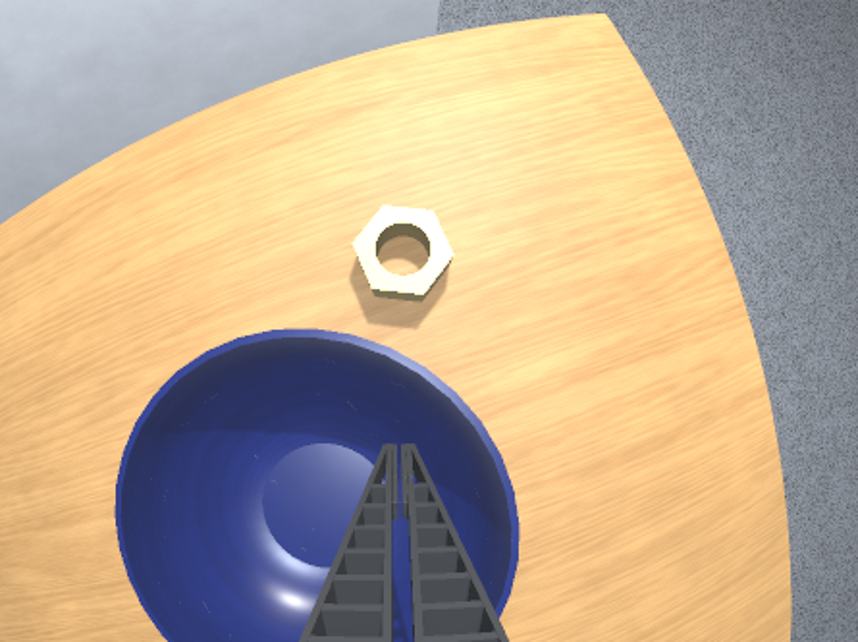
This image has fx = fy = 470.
What movement along the gripper's own three axes takes its tips to the nut @ <407, 228>? (Unit: m) No need to be exact. right 0.01 / up 0.05 / forward 0.10
Operator check: the bowl @ <286, 490> left or right of TCP? left
how far do my fingers have to go to hit the surface at <619, 592>, each way
(Unit: m) No need to be exact. right 0.12 / down 0.12 / forward 0.02
From the wrist camera, does the surface at <687, 249> show up left or right of the gripper? right
